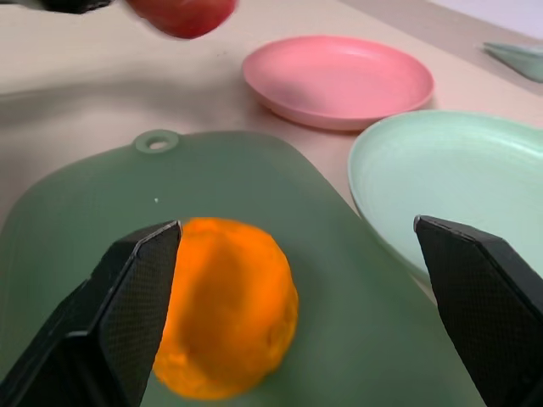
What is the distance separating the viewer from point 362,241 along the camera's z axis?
20.6cm

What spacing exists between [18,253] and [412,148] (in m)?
0.28

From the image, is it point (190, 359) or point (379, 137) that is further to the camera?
point (379, 137)

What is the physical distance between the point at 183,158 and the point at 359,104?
177 millimetres

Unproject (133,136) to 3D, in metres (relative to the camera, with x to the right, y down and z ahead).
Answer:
(-0.113, -0.055, 0.279)

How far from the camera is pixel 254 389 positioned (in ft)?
0.46

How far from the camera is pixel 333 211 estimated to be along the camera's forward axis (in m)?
0.22

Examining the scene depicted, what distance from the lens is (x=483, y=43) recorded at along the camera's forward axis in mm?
466

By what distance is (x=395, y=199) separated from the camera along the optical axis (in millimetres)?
231

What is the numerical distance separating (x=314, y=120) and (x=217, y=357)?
0.22 meters

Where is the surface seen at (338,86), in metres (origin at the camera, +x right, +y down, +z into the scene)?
(0.073, -0.122, 0.352)

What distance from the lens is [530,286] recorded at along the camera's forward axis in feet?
0.20

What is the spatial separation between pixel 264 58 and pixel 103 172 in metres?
0.22

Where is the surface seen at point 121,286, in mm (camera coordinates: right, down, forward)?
(-28, 16, 63)

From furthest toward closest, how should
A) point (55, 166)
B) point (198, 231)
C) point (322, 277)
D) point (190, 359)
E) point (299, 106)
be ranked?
point (299, 106) → point (55, 166) → point (322, 277) → point (198, 231) → point (190, 359)

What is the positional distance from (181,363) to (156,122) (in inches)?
9.23

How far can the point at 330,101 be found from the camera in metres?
0.33

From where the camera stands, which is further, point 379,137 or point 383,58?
point 383,58

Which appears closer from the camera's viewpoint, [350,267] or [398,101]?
[350,267]

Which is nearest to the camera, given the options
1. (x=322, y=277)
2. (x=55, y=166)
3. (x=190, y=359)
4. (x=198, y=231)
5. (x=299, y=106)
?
(x=190, y=359)

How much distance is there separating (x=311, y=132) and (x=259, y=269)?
0.633 ft

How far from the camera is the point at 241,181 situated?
24.2 centimetres

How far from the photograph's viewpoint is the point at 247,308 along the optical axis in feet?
0.38
